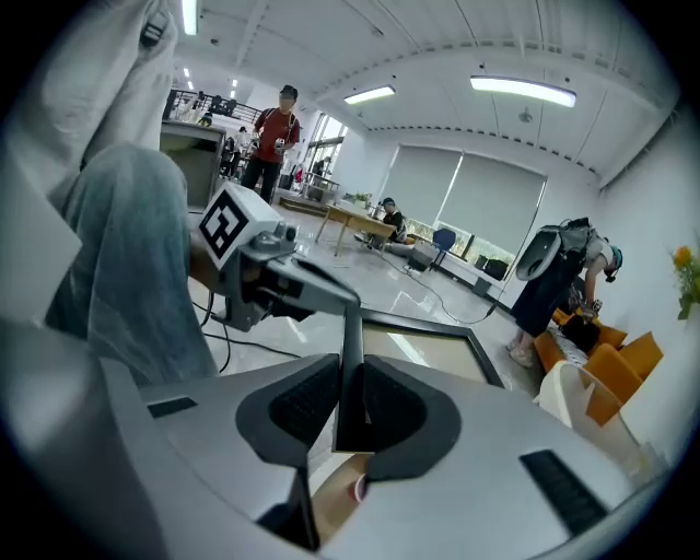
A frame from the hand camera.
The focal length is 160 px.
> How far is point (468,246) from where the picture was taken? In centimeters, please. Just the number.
285.7
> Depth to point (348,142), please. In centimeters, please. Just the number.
487.7
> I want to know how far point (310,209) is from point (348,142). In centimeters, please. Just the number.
311.2
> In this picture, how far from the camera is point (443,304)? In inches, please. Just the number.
59.0
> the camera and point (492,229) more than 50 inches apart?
yes
